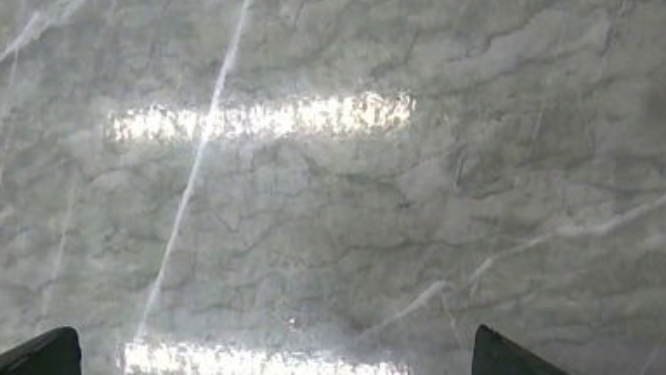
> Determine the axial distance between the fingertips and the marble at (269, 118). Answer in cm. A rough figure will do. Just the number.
8
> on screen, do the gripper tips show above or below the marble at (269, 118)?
below
